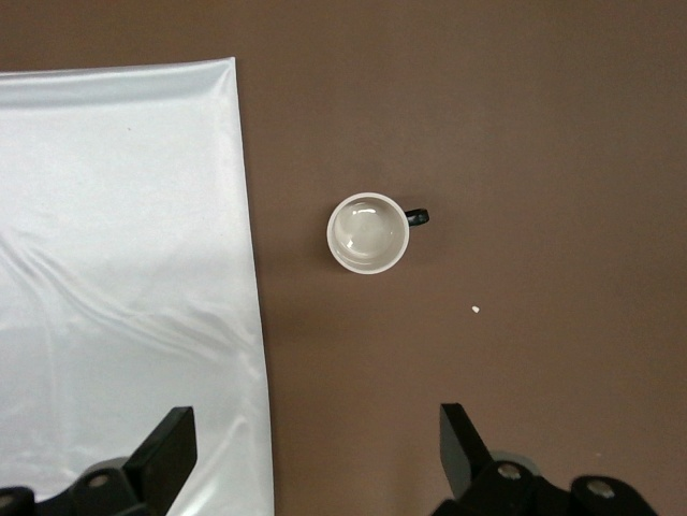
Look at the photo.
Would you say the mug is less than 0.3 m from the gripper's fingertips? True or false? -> false
